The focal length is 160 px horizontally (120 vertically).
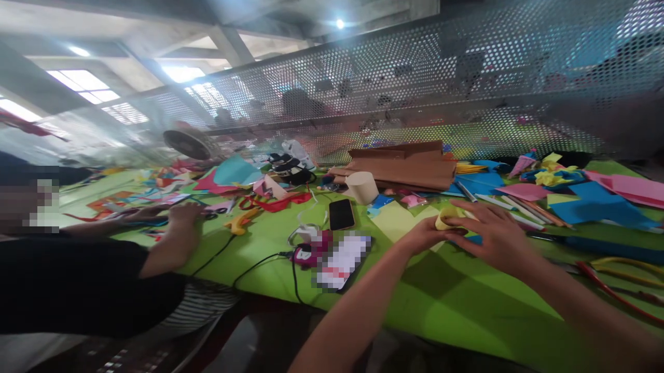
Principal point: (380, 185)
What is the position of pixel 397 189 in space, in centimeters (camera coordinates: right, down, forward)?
(5.6, 1.6, 53.5)

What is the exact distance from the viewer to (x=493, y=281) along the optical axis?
29.9cm

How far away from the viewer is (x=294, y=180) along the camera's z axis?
28.70 inches

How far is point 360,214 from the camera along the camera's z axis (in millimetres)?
494

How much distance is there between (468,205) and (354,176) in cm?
31.6

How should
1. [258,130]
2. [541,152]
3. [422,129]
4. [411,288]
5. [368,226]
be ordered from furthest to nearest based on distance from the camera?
[422,129] → [258,130] → [541,152] → [368,226] → [411,288]

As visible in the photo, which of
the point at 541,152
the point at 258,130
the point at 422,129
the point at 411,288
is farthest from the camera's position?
the point at 422,129

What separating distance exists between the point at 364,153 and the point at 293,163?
288 millimetres

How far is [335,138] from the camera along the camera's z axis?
115.1 cm

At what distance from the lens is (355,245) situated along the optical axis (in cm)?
40.8

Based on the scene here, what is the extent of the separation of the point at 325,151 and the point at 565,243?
3.294ft

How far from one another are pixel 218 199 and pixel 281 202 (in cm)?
35.6

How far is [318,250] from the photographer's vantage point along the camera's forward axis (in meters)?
0.409

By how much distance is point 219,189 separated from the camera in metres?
0.718

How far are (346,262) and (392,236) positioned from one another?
141 millimetres

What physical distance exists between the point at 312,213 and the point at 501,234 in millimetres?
494

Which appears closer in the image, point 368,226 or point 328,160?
point 368,226

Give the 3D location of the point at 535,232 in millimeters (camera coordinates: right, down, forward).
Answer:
(343, 139, 366)

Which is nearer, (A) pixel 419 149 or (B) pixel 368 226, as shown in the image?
(B) pixel 368 226

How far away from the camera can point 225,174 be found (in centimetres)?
78.5

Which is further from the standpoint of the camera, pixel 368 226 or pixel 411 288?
pixel 368 226

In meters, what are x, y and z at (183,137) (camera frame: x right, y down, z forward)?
(-0.830, -0.270, 0.692)

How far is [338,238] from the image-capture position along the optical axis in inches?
16.13
